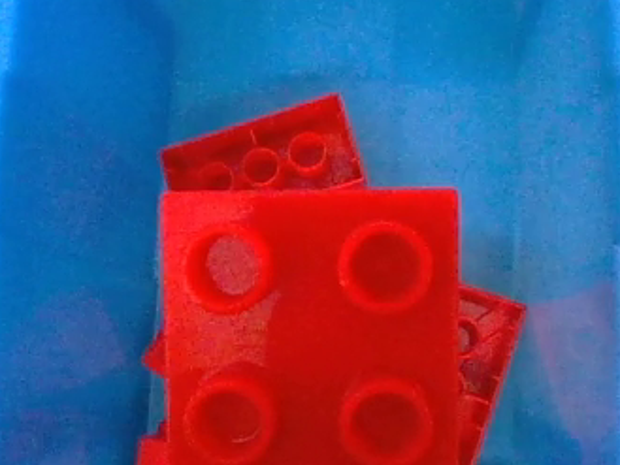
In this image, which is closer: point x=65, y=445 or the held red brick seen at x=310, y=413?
the held red brick seen at x=310, y=413

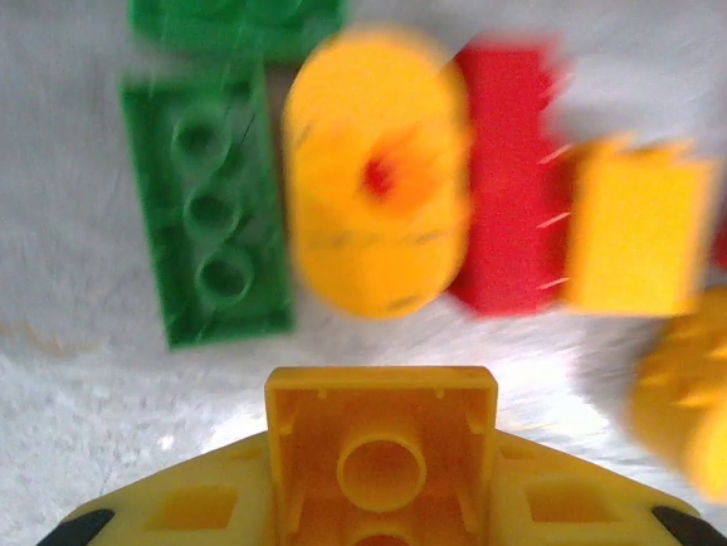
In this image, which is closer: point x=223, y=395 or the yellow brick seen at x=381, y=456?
the yellow brick seen at x=381, y=456

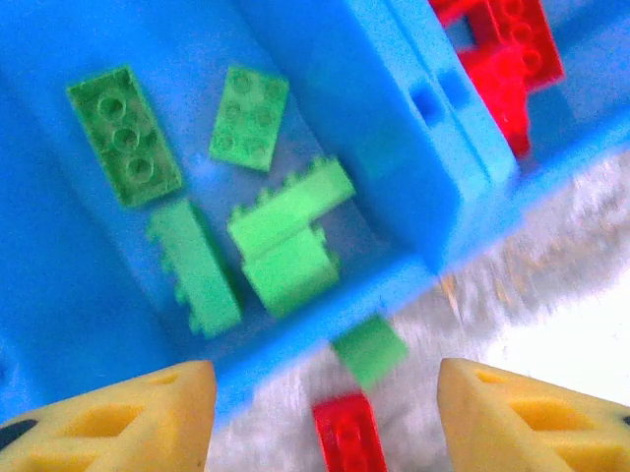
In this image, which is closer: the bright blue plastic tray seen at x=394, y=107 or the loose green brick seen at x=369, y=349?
the bright blue plastic tray

